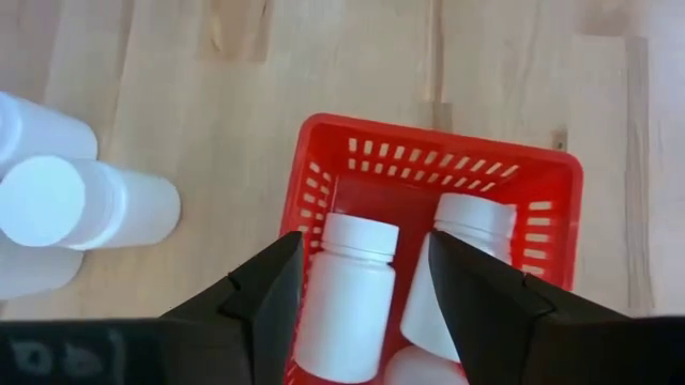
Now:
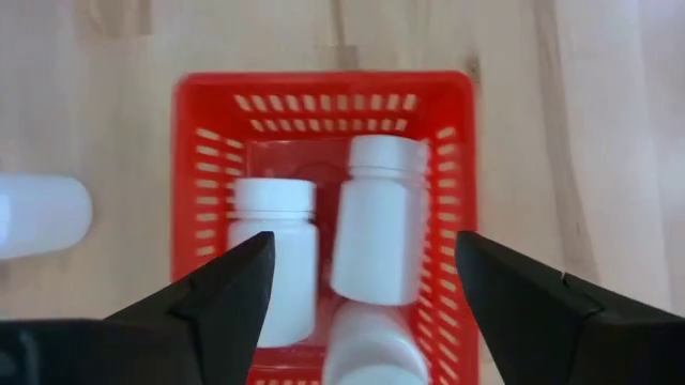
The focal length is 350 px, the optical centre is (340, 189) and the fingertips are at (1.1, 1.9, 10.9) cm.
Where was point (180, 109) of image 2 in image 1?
[304, 144]
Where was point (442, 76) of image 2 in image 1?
[555, 155]
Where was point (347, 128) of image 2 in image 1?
[434, 181]
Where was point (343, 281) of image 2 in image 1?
[413, 330]
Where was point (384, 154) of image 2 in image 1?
[475, 215]
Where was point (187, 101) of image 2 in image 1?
[311, 137]
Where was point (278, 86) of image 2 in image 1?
[392, 136]
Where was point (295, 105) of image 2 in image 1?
[399, 154]
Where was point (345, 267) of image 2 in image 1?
[418, 316]
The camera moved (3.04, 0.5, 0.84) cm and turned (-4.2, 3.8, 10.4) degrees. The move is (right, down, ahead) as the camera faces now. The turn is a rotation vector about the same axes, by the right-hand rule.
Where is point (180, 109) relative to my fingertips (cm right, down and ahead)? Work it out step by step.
Match in image 1: (304, 144)
Lens distortion: small
Without the rotation = (304, 144) rotated by (4.2, -3.8, -10.4) degrees = (270, 127)
Disparity in x = 270 - 180 = 90 px
Pixels from centre = 270 - 340 = -70 px
Depth = (focal length * move right - pixels from centre * move ahead) / disparity = (350 * 3.04 - (-70) * 0.84) / 90 = (1064 - (-58.8)) / 90 = 1122.8 / 90 = 12.5 cm
Right of the camera = (x - centre x) * depth / focal length = (180 - 340) * 12.5 / 350 = -5.7 cm
Down from the camera = (y - centre y) * depth / focal length = (109 - 189) * 12.5 / 350 = -2.9 cm
Offset = (right, down, depth) - fingertips = (-5.7, -2.9, 12.5) - (1.1, 1.9, 10.9) = (-6.8, -4.8, 1.6) cm
If I closed now, would that point be between the fingertips? no
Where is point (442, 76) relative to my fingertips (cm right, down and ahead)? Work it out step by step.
Match in image 1: (555, 155)
Lens distortion: small
Without the rotation = (555, 155) rotated by (4.2, -3.8, -10.4) degrees = (515, 95)
Disparity in x = 515 - 442 = 73 px
Pixels from centre = 515 - 340 = 175 px
Depth = (focal length * move right - pixels from centre * move ahead) / disparity = (350 * 3.04 - 175 * 0.84) / 73 = (1064 - 147) / 73 = 917 / 73 = 12.6 cm
Right of the camera = (x - centre x) * depth / focal length = (442 - 340) * 12.6 / 350 = 3.7 cm
Down from the camera = (y - centre y) * depth / focal length = (76 - 189) * 12.6 / 350 = -4.1 cm
Offset = (right, down, depth) - fingertips = (3.7, -4.1, 12.6) - (1.1, 1.9, 10.9) = (2.6, -6.0, 1.7) cm
If I closed now, would that point be between the fingertips? no
